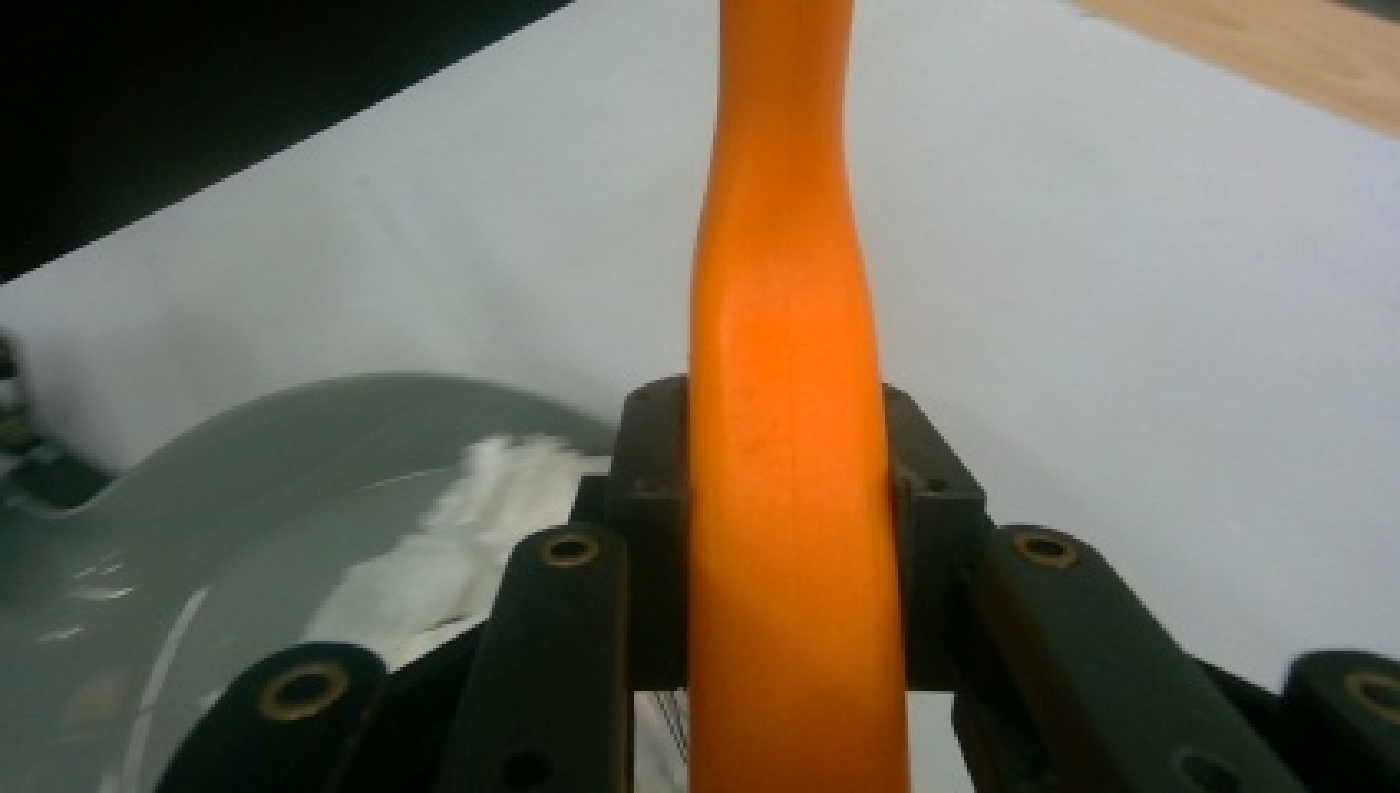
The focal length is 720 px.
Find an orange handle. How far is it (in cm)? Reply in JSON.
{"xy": [794, 546], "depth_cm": 7.8}
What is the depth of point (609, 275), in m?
0.27
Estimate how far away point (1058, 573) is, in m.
0.07
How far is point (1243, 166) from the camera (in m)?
0.25
